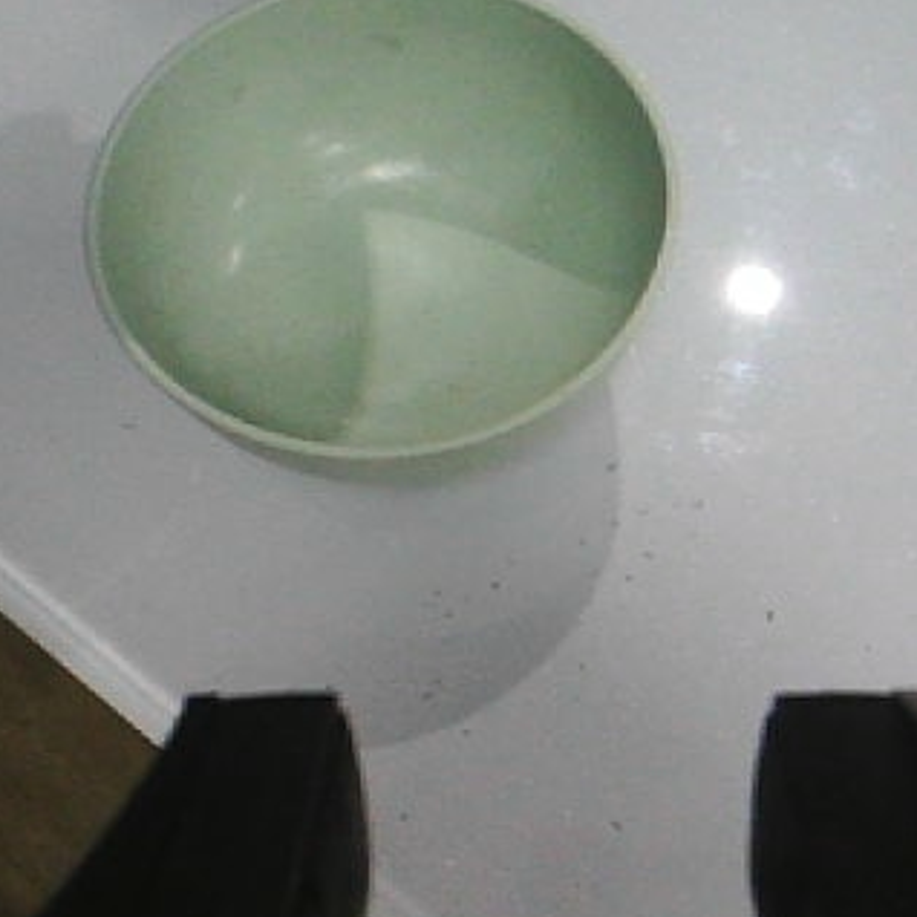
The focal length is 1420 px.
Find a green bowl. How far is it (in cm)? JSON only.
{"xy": [376, 223], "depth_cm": 37.7}
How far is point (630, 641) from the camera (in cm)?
33.8
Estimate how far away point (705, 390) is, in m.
0.37
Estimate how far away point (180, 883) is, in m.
0.09
